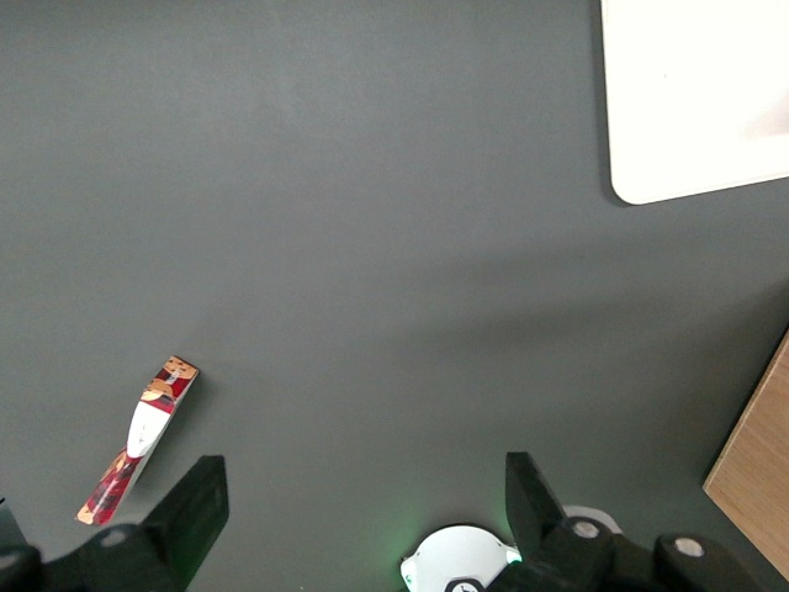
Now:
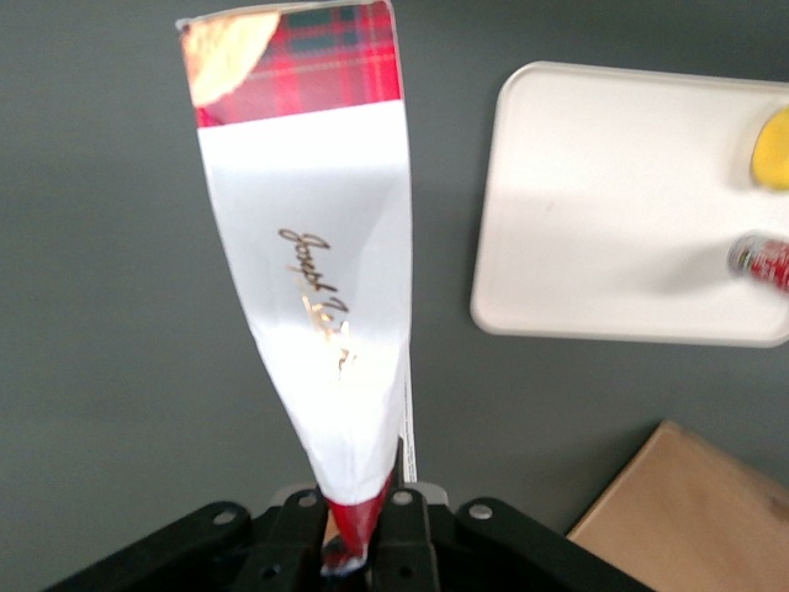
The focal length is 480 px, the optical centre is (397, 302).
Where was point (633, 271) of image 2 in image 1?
[765, 110]
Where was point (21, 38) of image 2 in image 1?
[223, 56]
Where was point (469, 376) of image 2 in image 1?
[624, 251]
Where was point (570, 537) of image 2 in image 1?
[758, 392]
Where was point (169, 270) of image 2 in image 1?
[352, 215]
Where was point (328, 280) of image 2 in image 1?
out of view
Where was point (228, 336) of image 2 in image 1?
[408, 262]
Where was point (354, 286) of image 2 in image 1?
out of view
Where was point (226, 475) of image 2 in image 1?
[424, 393]
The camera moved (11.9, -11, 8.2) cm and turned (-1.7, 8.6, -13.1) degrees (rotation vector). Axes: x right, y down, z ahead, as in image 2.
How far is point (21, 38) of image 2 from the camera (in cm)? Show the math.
In image 1: (223, 56)
Lens distortion: small
With the camera's turn undone = (223, 56) rotated by (1.7, -8.6, 13.1) degrees = (202, -22)
Shift in x = 202 - 21 = 181 px
Pixels from centre = 202 - 397 = -195 px
Depth = (focal length * move right - pixels from centre * move ahead) / shift = (480 * 11.9 - (-195) * 8.2) / 181 = (5712 - (-1599)) / 181 = 7311 / 181 = 40.4 cm
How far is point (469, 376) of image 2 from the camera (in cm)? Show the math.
In image 1: (624, 251)
Lens distortion: small
With the camera's turn undone = (624, 251) rotated by (1.7, -8.6, 13.1) degrees = (549, 282)
Shift in y = 282 - 376 = -94 px
Pixels from centre = 282 - 302 = -20 px
Depth = (focal length * move down - pixels from centre * move ahead) / shift = (480 * (-11) - (-20) * 8.2) / (-94) = (-5280 - (-164)) / (-94) = -5116 / (-94) = 54.4 cm
